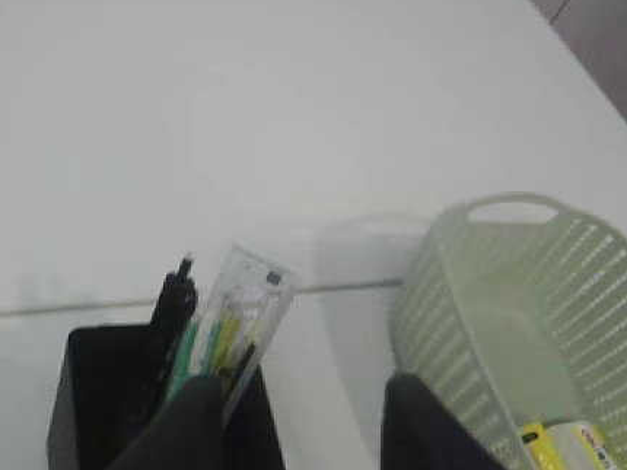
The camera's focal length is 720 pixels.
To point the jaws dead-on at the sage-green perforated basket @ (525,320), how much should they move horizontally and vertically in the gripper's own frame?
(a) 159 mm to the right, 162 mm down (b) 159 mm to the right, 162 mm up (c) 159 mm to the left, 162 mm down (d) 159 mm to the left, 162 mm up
a
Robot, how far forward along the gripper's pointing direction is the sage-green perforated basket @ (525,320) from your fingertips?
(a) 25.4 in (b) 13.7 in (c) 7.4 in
b
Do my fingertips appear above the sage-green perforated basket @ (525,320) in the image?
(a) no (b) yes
a
